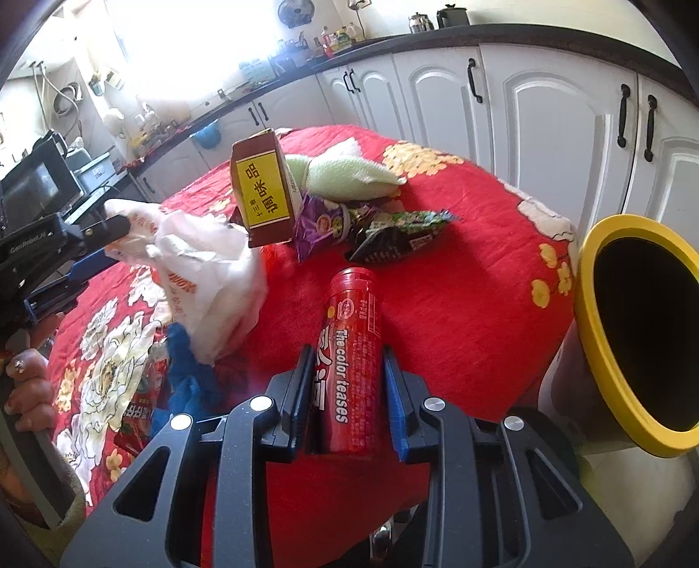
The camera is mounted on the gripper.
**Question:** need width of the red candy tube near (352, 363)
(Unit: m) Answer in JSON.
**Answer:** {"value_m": 0.03}

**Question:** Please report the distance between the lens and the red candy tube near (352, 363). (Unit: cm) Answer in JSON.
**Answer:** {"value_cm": 10}

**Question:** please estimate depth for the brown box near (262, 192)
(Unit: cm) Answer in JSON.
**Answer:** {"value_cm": 13}

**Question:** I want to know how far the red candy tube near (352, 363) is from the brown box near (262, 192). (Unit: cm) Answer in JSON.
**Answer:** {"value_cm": 9}

